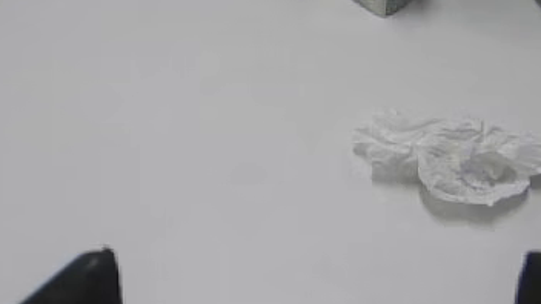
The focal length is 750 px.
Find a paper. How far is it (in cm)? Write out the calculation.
Position in the image: (471, 161)
Opposite edges: (354, 135), (530, 176)
Size in pixels = sqrt((530 - 354)^2 + (176 - 135)^2) = 181 px
True size: about 10.4 cm
Distance from the camera = focal length * true size / size in pixels = 750 * 10.4 / 181 = 43.1 cm
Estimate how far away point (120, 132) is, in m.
0.47
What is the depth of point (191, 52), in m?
0.51
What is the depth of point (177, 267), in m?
0.40
